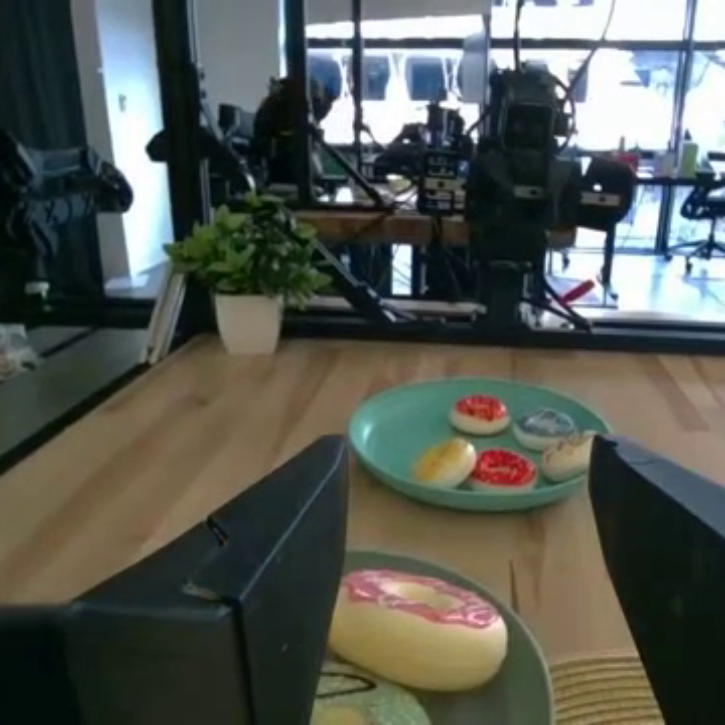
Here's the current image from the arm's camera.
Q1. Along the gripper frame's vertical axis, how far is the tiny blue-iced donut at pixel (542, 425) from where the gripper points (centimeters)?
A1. 17.4cm down.

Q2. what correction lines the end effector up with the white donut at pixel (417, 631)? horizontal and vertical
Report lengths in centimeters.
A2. 1.2cm left and 13.5cm down.

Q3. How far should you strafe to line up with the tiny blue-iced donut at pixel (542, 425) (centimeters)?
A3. 8.3cm right.

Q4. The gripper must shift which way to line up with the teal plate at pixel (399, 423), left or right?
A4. Left.

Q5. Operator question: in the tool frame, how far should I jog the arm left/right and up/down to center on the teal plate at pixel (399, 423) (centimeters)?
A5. 3.0cm left and 18.4cm down.

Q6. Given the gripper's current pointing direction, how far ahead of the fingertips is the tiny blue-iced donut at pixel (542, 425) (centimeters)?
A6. Roughly 36.7cm.

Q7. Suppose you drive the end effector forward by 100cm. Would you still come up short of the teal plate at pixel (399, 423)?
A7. No.

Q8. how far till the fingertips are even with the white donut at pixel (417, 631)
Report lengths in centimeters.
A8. Roughly 10.8cm.

